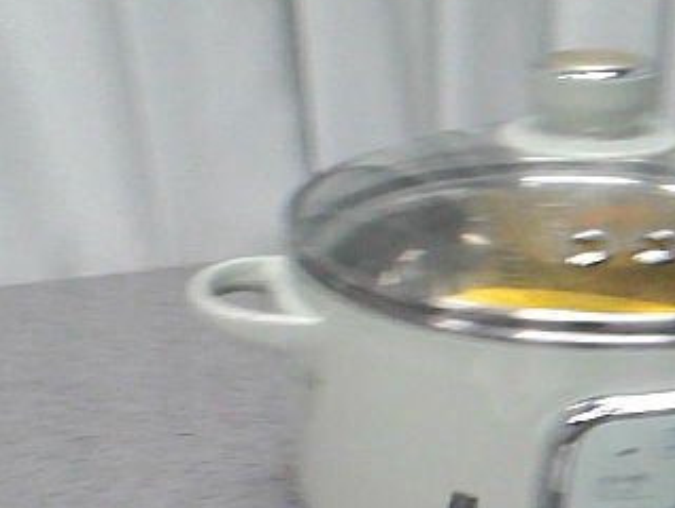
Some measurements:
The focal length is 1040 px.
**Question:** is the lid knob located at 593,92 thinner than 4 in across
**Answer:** Yes.

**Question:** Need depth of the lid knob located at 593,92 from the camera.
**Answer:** I'd estimate 0.37 m.

